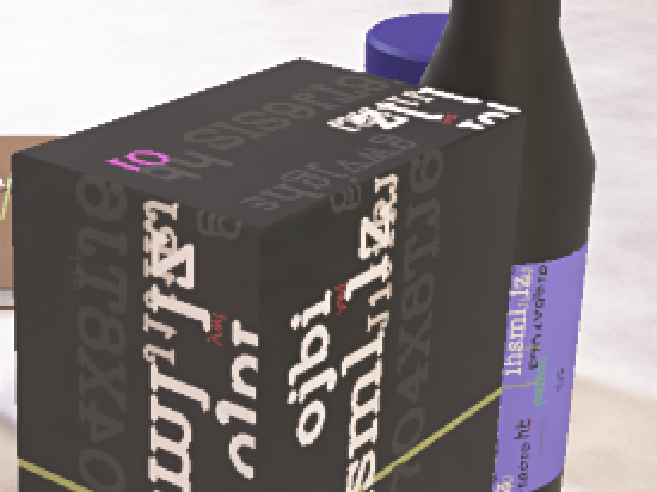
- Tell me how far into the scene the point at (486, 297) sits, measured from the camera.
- around 15.5 inches
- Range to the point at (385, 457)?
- around 14.7 inches
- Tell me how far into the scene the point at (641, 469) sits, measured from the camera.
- around 23.7 inches
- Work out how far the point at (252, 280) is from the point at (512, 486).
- around 8.2 inches
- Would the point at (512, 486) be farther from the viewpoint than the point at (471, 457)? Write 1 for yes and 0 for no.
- 1
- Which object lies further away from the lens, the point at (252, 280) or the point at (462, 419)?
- the point at (462, 419)
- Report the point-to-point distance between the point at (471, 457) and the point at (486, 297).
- around 1.7 inches
